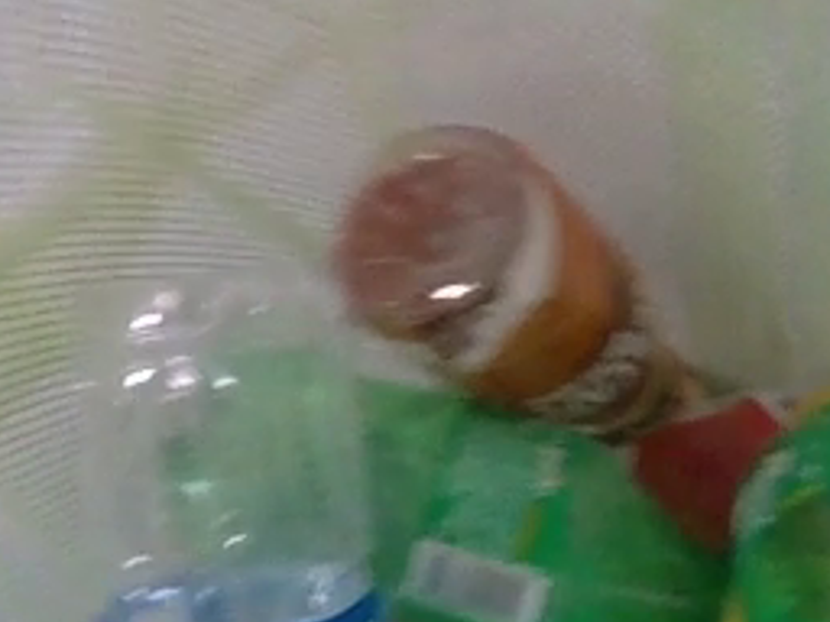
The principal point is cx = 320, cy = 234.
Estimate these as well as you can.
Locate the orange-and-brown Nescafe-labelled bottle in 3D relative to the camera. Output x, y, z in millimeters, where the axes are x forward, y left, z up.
(291, -34, -5)

